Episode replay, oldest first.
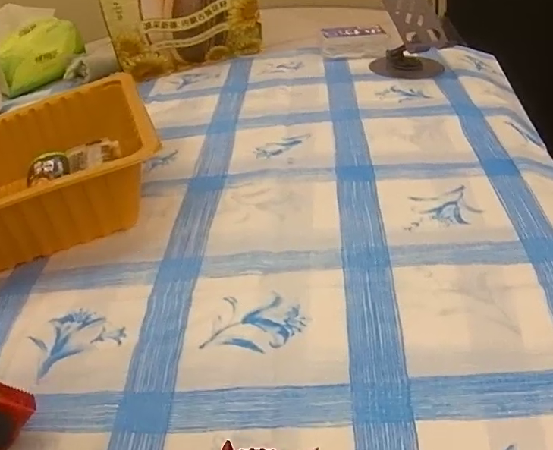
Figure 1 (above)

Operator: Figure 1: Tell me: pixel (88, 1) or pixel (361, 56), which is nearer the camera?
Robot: pixel (361, 56)
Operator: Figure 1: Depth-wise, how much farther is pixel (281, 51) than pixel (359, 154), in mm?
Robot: about 278 mm
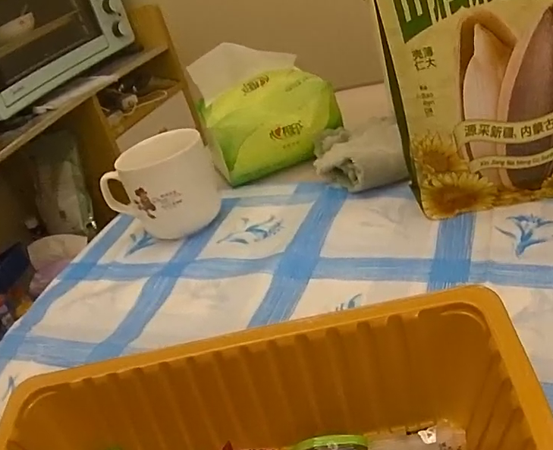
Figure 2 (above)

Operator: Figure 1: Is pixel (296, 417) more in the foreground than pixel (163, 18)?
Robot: yes
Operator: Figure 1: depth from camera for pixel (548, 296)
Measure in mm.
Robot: about 304 mm
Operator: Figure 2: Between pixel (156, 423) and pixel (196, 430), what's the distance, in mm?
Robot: about 23 mm
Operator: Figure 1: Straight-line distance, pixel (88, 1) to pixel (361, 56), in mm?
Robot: about 991 mm
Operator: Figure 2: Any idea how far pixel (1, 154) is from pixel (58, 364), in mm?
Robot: about 618 mm
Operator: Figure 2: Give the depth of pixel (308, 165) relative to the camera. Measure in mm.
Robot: about 593 mm
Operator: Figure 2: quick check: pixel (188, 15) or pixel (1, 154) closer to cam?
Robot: pixel (1, 154)
